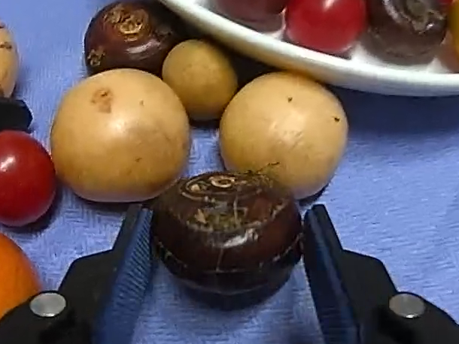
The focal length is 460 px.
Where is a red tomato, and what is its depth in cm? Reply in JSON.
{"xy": [13, 180], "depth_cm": 12.8}
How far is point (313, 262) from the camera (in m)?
0.104
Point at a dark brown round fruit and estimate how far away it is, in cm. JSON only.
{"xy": [226, 234], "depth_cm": 11.2}
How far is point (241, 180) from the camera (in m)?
0.126
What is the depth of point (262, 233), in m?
0.112
